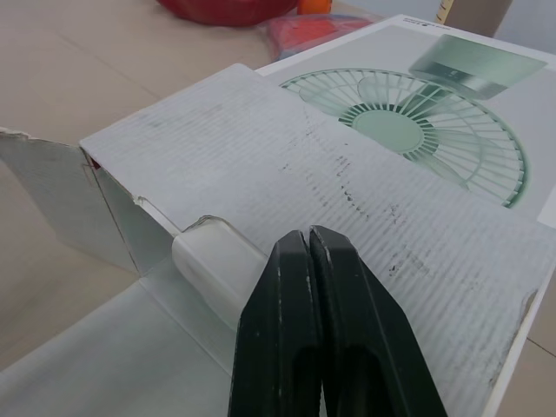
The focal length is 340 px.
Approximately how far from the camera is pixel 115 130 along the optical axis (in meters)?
0.13

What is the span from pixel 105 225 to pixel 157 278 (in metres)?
0.04

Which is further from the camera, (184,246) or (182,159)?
(182,159)

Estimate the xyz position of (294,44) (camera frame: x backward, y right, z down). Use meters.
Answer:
(-0.359, 0.018, -0.174)

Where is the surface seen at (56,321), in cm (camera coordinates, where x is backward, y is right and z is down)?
(-16.0, -10.4, 5.2)

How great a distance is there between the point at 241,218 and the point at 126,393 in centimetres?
9.7

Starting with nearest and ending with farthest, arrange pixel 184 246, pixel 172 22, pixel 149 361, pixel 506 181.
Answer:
pixel 184 246
pixel 506 181
pixel 149 361
pixel 172 22

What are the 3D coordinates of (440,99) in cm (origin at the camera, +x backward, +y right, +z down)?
(-16.3, 7.8, -5.3)

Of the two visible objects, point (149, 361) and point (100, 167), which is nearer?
point (100, 167)

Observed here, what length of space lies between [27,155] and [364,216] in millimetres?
137

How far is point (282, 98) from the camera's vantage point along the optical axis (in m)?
0.15

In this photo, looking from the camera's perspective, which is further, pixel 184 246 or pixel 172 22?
pixel 172 22

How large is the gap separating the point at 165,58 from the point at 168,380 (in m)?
0.33

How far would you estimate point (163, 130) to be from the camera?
13.5 centimetres

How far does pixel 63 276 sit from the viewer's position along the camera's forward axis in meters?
0.18

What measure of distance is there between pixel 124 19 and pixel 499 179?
0.47 m

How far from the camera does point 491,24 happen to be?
1.233 ft

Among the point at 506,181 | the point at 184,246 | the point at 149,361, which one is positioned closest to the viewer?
the point at 184,246

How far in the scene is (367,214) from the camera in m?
0.11

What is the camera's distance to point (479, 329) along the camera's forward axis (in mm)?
84

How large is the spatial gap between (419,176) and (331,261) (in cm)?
6.3

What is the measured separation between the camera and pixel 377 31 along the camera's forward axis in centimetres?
22.1

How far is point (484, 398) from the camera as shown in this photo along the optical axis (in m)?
0.07
